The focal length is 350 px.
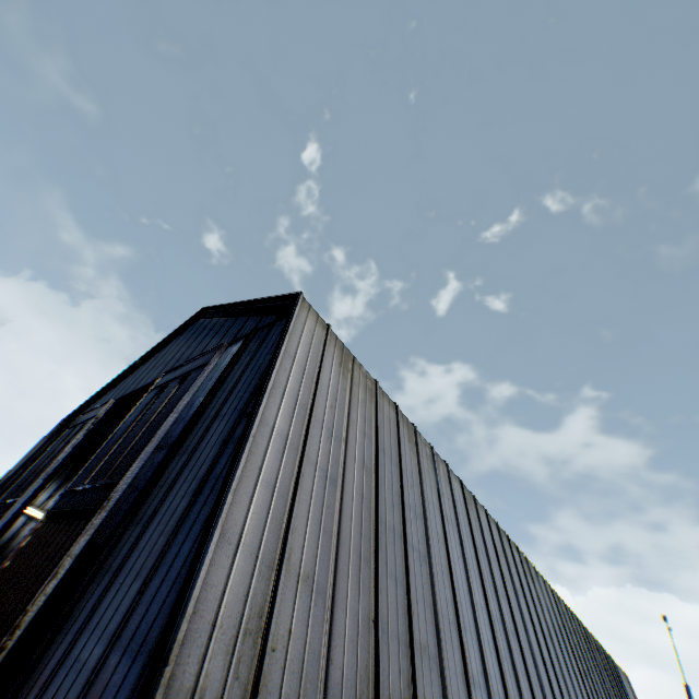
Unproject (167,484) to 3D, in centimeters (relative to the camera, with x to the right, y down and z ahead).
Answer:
(-411, 305, 790)

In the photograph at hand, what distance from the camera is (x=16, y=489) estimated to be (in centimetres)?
1722

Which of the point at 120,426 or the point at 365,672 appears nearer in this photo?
the point at 365,672

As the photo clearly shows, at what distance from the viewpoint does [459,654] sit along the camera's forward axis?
9320 mm

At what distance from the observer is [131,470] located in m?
9.37

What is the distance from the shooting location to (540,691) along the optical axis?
12961mm

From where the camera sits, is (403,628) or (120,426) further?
(120,426)

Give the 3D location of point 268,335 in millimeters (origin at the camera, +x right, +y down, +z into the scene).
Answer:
(-2581, -433, 11086)

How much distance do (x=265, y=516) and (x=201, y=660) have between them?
2023 mm

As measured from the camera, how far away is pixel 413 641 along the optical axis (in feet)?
25.4

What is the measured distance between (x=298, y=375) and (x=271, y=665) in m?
5.45

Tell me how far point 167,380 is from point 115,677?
430 inches

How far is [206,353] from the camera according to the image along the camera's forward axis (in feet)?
44.4

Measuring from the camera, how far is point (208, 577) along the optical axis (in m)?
4.75

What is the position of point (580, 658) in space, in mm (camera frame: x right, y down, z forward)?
(13322, 17794, 20156)

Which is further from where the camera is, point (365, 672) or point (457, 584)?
point (457, 584)

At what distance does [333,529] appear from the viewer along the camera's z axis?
7.34 meters

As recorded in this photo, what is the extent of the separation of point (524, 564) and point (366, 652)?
17197 millimetres

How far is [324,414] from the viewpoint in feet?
29.6

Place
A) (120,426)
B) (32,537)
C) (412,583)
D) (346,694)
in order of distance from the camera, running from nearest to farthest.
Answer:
(346,694), (412,583), (32,537), (120,426)

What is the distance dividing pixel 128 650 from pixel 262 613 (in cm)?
187

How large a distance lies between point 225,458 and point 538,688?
603 inches

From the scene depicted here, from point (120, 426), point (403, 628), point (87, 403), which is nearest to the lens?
point (403, 628)
